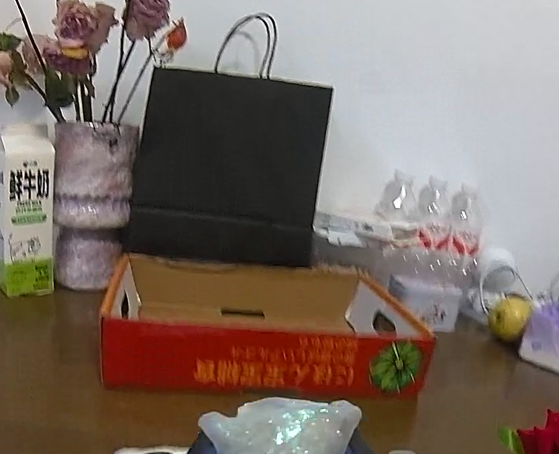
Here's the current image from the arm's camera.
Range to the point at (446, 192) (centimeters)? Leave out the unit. 83.0
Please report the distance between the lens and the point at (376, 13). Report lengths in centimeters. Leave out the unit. 77.1
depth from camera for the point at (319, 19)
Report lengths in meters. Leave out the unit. 0.766
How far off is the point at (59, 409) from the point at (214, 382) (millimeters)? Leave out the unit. 145
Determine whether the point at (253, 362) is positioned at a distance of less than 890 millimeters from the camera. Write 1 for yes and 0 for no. 1
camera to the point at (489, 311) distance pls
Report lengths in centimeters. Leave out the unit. 74.0
